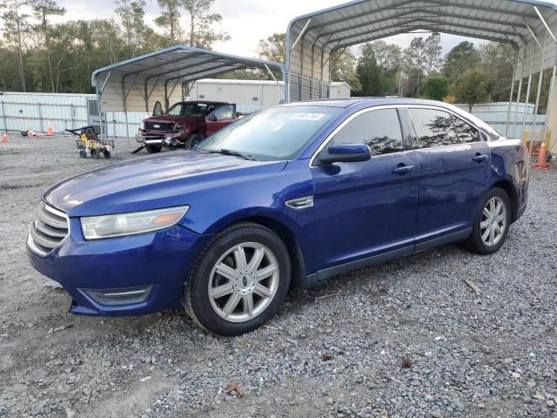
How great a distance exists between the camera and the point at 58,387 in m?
2.59

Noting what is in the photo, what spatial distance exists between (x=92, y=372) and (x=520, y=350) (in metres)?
2.75

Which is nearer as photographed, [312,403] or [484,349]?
[312,403]

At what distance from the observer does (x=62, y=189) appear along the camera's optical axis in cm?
321

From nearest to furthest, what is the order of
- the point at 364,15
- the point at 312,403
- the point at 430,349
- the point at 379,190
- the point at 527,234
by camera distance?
the point at 312,403 < the point at 430,349 < the point at 379,190 < the point at 527,234 < the point at 364,15

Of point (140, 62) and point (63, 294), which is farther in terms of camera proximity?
point (140, 62)

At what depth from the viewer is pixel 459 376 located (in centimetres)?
271

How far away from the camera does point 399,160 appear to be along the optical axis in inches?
153

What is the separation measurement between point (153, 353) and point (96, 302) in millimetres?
507

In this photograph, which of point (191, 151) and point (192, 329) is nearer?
point (192, 329)

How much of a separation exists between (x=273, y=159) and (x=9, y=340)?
7.38ft

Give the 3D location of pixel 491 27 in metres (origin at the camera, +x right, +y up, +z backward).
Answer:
(8.06, 6.87, -17.08)

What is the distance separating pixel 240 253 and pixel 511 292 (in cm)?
252

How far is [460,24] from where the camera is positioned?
671 inches

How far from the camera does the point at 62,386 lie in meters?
2.60

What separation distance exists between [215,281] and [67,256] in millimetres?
919

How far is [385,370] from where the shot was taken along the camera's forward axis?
9.12 ft

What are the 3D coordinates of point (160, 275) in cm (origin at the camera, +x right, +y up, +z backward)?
(-72, -41, -277)

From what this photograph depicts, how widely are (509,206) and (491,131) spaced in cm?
88

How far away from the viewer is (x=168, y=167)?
3373 millimetres

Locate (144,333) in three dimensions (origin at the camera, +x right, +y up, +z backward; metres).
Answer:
(-0.95, -0.88, -3.18)

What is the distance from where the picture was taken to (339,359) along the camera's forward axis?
290 cm

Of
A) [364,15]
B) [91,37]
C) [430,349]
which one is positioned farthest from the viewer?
[91,37]
